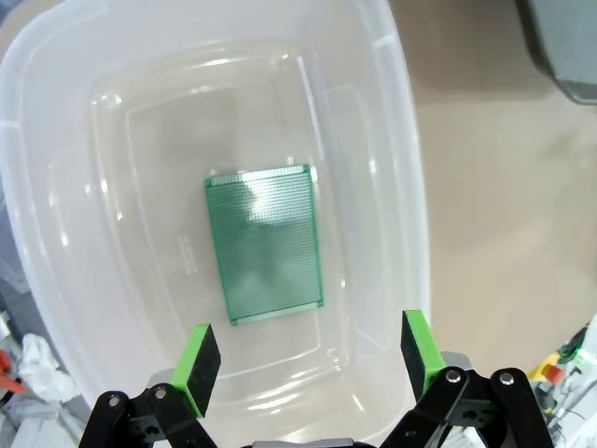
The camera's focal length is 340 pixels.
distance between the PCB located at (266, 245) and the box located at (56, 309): 16.3cm
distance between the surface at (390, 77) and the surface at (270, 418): 31.8cm
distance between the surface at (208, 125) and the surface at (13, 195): 14.7cm
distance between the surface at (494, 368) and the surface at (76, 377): 47.3cm
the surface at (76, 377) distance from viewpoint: 14.8cm
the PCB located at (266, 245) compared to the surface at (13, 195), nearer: The surface at (13, 195)
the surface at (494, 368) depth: 38.4cm
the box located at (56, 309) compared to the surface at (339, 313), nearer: The box located at (56, 309)
